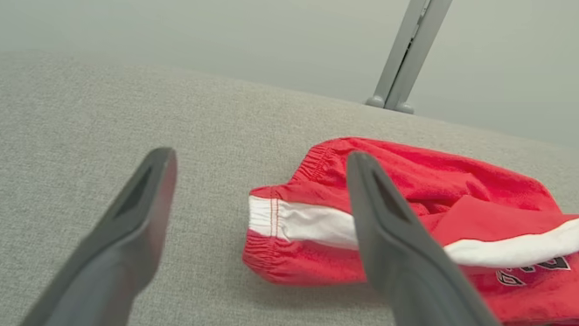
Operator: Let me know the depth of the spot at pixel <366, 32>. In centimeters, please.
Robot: 86.0 centimeters.
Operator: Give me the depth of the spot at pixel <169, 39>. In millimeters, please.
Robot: It's about 847 millimeters away.
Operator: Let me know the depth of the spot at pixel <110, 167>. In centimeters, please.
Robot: 33.0 centimeters from the camera.
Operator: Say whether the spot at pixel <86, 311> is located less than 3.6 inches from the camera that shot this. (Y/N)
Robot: Y
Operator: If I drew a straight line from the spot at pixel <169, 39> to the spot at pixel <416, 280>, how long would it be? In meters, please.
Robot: Best guess: 0.862 meters.
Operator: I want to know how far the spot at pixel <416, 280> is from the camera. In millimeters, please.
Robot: Depth: 75 millimeters.
